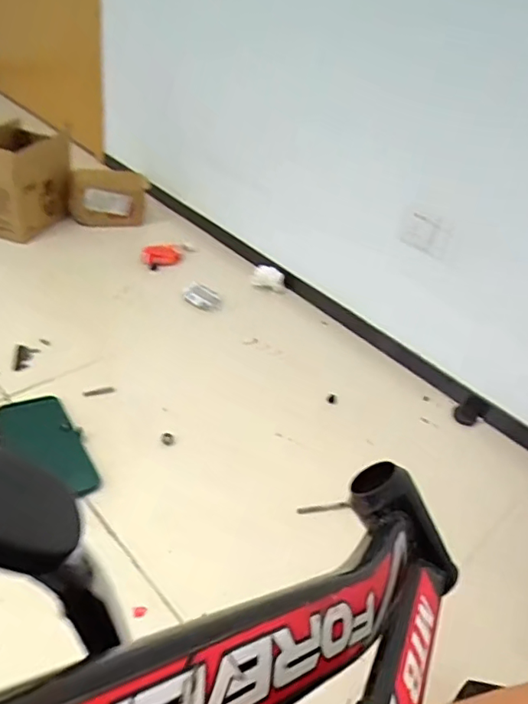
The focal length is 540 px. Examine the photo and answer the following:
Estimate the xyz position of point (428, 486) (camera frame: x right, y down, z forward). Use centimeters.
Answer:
(34.1, 27.9, 112.7)

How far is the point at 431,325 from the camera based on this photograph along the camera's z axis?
1.475m

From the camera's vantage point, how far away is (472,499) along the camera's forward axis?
43.70 inches

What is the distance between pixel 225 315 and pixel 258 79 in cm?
56.9

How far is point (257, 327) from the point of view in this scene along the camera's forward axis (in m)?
1.372

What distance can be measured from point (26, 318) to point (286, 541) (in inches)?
30.55

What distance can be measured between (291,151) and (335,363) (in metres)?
0.485

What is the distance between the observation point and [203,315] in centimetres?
136.9

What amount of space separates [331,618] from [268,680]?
0.070m

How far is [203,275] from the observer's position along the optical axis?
1.466 metres

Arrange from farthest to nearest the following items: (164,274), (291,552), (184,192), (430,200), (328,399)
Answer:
1. (184,192)
2. (164,274)
3. (328,399)
4. (430,200)
5. (291,552)

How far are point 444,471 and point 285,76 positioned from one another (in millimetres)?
812

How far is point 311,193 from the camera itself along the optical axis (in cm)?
124.3

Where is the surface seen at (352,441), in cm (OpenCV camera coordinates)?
(18.6, 18.9, 114.0)

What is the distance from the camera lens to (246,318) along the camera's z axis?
1384 mm

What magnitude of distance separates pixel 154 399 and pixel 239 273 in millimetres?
518

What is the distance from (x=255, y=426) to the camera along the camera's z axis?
1124 mm

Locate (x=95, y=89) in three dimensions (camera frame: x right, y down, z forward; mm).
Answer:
(-701, -1093, 2254)

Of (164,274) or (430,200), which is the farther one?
(164,274)

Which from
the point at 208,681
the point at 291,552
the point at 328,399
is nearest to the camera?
the point at 208,681

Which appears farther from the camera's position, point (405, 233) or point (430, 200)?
point (405, 233)

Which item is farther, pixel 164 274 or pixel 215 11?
pixel 164 274

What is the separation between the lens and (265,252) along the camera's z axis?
1.549m
